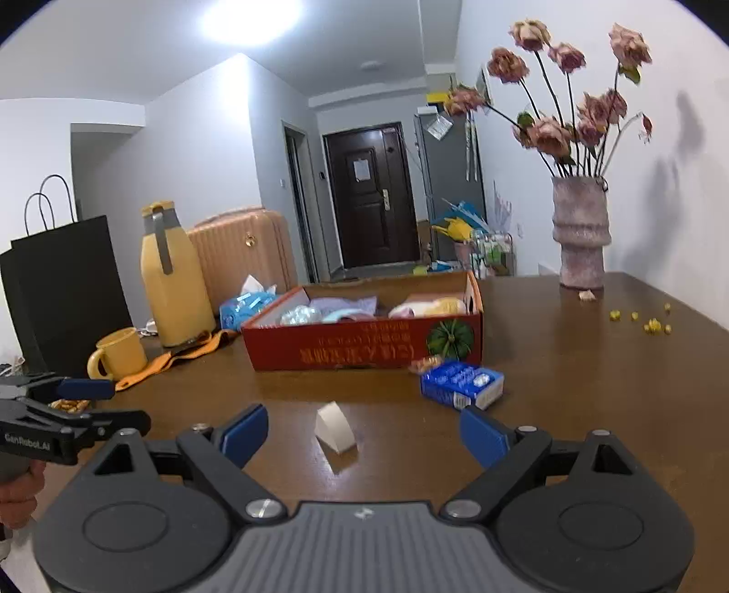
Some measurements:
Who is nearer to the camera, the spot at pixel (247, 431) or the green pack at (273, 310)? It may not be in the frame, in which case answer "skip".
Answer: skip
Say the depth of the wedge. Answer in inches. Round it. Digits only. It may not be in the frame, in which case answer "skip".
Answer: 11
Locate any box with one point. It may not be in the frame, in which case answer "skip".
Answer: (365, 347)
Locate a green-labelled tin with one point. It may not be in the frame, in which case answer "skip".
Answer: skip
